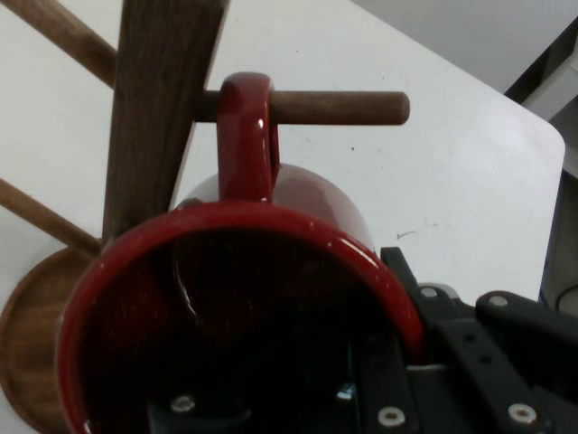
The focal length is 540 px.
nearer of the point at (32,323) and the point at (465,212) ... The point at (32,323).
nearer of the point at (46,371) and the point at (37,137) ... The point at (46,371).
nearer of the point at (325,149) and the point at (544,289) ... The point at (325,149).
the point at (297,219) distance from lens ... 5.0 inches.
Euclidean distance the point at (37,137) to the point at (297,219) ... 14.8 inches.
